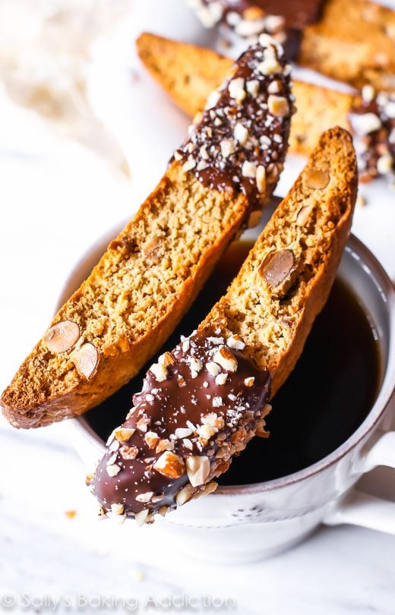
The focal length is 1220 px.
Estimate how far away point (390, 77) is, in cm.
47.9
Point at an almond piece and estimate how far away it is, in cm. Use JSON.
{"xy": [276, 266], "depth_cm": 33.0}
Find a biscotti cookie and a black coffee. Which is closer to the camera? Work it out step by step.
Biscotti cookie: pixel (234, 349), depth ≈ 31.6 cm
Black coffee: pixel (304, 392), depth ≈ 36.4 cm
Compare the depths: 31.6 < 36.4
Closer: biscotti cookie
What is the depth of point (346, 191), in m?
0.338
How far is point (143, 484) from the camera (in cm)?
30.1
